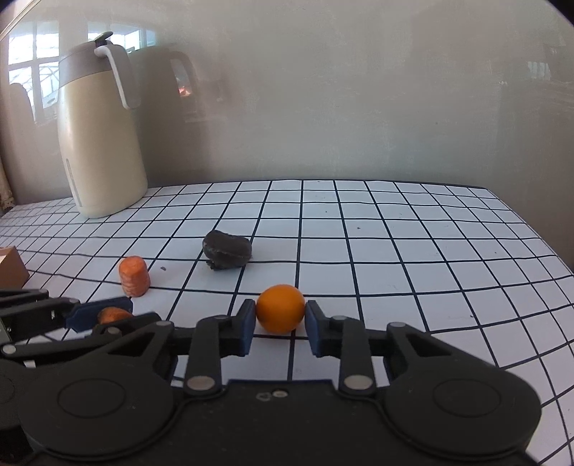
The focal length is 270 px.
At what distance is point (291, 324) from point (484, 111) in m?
0.48

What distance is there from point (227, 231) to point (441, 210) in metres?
0.27

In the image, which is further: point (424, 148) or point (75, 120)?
point (424, 148)

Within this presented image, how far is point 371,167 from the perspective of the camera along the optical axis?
0.41 meters

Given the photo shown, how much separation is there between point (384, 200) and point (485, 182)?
0.881 feet

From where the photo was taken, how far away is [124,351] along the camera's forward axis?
0.07 m

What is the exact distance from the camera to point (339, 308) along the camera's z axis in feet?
0.61

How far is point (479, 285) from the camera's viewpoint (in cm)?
18.7

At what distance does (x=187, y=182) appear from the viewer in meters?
0.46

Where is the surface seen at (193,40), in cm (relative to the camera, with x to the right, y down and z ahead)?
(-14.3, -32.6, 31.9)

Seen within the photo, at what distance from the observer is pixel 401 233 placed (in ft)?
0.87

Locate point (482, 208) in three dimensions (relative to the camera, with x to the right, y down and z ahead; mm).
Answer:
(285, -50, 302)

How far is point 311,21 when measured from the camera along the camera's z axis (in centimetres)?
29.5

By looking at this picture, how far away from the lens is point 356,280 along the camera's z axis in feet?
0.69

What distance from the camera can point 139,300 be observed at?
0.660ft

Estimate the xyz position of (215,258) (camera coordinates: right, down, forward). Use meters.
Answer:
(-0.056, 0.013, 0.218)

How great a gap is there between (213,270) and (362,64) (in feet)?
1.18

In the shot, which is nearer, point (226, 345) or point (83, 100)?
point (226, 345)

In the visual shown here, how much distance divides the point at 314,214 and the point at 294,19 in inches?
11.88

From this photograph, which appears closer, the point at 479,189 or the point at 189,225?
the point at 189,225

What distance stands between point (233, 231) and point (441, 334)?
0.22 metres

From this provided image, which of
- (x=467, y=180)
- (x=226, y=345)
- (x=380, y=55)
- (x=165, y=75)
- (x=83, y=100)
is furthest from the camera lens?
(x=467, y=180)

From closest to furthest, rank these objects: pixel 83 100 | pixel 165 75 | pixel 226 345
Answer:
pixel 226 345 < pixel 83 100 < pixel 165 75
